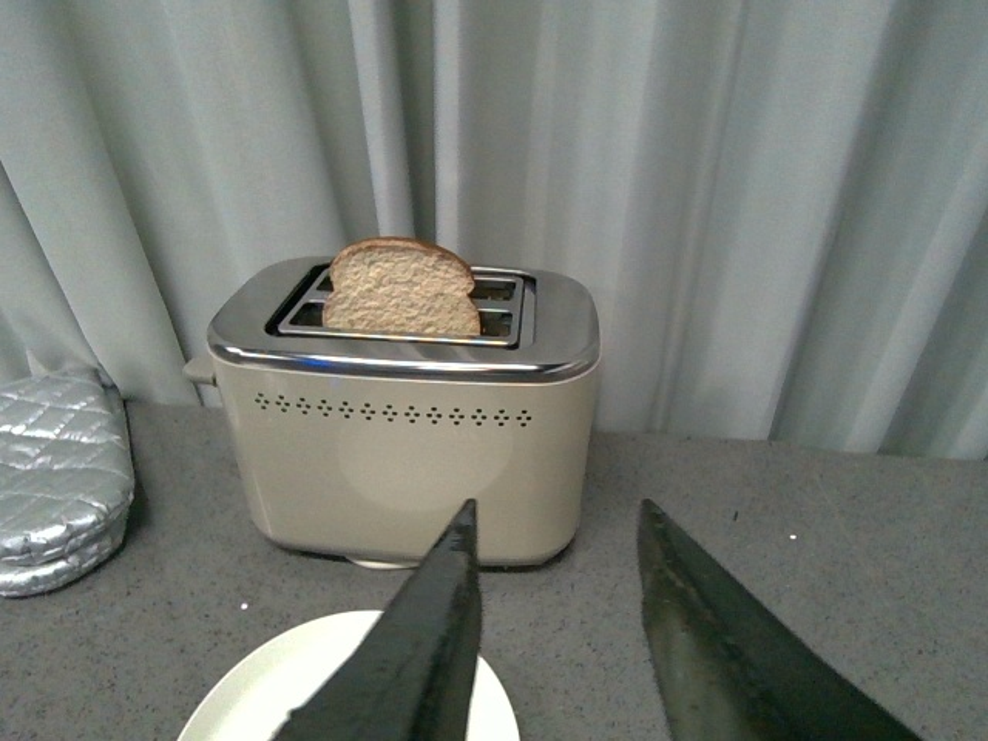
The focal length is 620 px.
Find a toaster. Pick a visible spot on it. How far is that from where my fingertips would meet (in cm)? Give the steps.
Where the fingertips would meet: pixel (543, 516), depth ≈ 10.0 cm
Toaster: pixel (411, 440), depth ≈ 38.2 cm
Forward = object depth − fingertip depth = 38.2 − 10.0 = 28.2 cm
Right of the fingertips ≈ -6.0 cm
Down from the fingertips ≈ 1.6 cm
Distance = √(forward² + right² + down²) = √(28.2² + (-6.0)² + 1.6²) = 28.9 cm
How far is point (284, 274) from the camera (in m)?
0.452
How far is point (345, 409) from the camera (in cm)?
37.3
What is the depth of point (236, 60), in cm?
44.7
